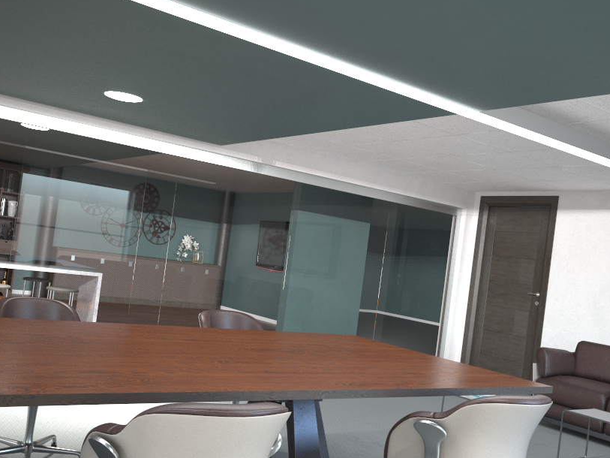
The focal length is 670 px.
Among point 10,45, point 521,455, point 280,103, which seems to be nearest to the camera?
point 521,455

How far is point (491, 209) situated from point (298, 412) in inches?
222

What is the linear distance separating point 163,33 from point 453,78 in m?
1.32

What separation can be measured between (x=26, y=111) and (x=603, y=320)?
554 cm

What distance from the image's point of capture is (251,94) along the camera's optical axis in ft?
12.8

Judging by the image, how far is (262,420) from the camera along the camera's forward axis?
156 cm

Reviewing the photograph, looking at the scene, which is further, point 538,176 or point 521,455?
point 538,176

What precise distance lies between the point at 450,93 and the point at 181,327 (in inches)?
69.9

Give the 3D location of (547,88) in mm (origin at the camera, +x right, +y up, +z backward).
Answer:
(1104, 637, -3050)

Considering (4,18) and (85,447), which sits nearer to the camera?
(85,447)

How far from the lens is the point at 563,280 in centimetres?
691

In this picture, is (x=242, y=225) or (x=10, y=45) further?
(x=242, y=225)

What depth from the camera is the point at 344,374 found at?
8.29ft

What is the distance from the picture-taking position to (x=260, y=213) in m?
6.35

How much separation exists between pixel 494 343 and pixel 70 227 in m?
4.80

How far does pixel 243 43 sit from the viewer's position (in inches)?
117

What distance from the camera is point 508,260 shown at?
756 centimetres

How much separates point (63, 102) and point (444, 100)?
287cm

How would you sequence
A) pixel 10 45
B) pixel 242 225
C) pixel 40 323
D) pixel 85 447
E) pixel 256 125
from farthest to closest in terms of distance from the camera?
pixel 242 225 → pixel 256 125 → pixel 10 45 → pixel 40 323 → pixel 85 447

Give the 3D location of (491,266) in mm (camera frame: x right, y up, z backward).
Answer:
(2175, -433, -7735)

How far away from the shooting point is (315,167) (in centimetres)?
660

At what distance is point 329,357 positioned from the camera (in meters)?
2.91

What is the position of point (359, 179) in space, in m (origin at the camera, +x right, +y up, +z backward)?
(0.57, 0.51, -6.94)
